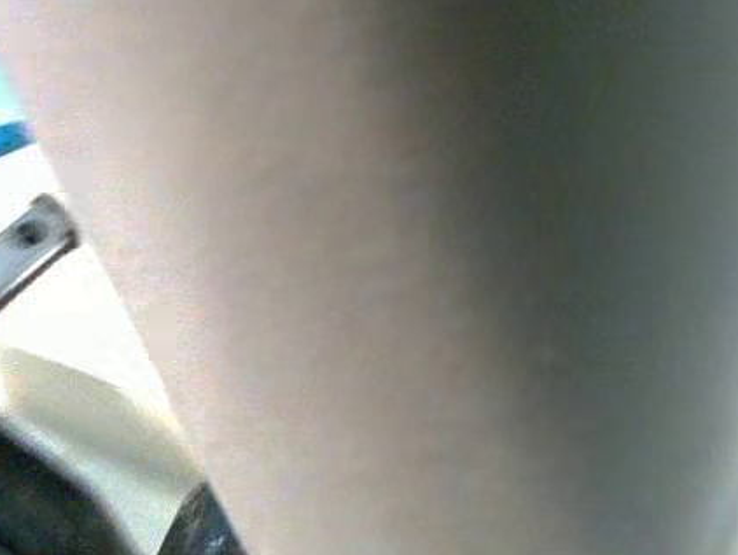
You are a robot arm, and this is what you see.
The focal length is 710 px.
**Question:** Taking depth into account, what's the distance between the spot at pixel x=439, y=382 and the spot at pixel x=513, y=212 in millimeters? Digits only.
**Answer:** 13

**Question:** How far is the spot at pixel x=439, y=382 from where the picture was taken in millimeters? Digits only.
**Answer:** 48

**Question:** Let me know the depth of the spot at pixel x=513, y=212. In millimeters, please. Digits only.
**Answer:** 43

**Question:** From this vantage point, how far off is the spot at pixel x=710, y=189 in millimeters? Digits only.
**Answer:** 45

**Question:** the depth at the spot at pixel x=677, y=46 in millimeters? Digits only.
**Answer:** 40

